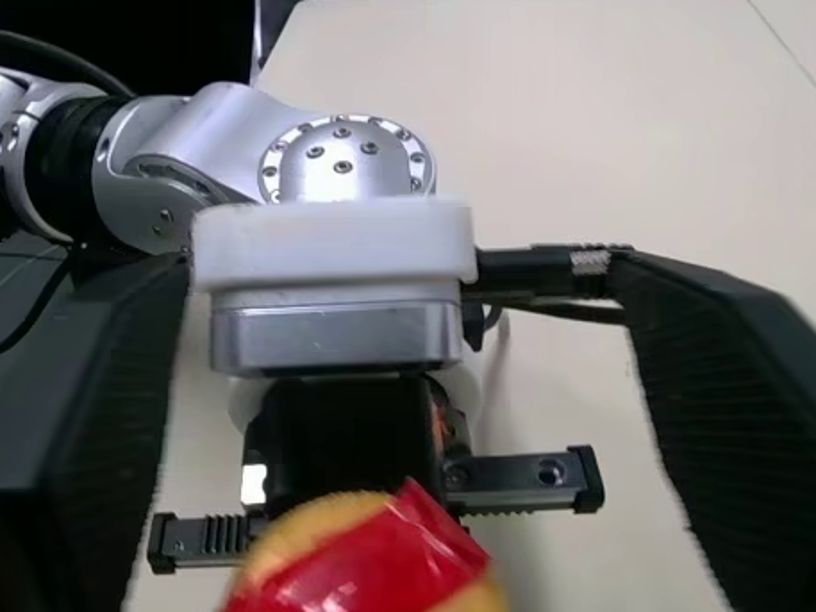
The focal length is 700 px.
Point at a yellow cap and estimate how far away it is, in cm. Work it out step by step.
Position in the image: (366, 571)
Opposite edges: (249, 557), (490, 557)
Apparent size = 490 − 249 = 241 px
True size ≈ 3.0 cm
Distance = focal length × true size ÷ apparent size = 700 × 3.0 ÷ 241 = 8.7 cm
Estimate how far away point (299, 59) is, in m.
0.614
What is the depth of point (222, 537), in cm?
15.2
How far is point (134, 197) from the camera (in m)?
0.231
